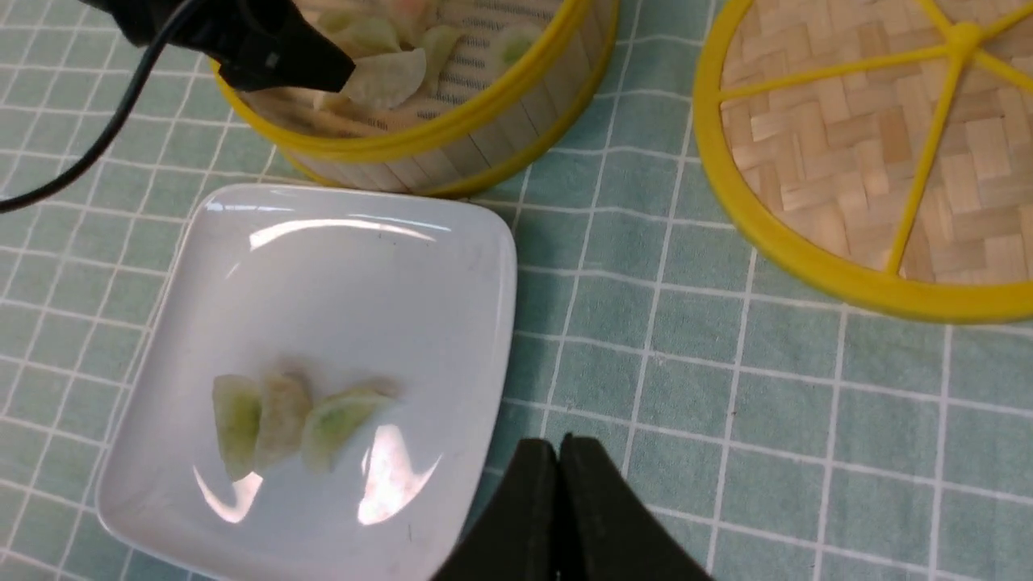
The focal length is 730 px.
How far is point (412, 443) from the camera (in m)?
0.418
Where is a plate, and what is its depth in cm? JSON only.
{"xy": [349, 285], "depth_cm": 46.3}
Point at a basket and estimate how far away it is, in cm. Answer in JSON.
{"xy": [474, 131], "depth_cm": 40.8}
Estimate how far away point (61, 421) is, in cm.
51.1
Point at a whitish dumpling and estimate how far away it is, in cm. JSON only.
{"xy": [235, 390], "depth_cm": 43.6}
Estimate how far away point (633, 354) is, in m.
0.398
